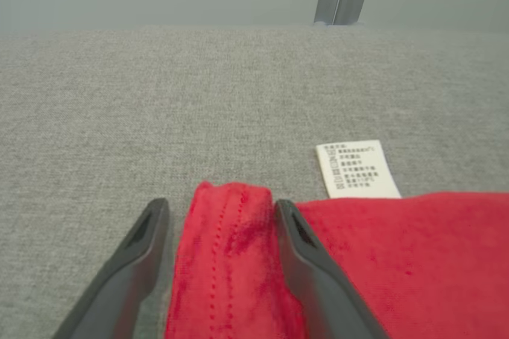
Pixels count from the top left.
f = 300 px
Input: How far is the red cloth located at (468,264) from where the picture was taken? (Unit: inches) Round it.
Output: 4 in
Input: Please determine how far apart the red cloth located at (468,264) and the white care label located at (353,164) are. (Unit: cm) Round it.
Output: 5 cm
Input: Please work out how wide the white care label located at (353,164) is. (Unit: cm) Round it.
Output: 3 cm
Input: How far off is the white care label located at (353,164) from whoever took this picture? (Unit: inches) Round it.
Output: 5 in
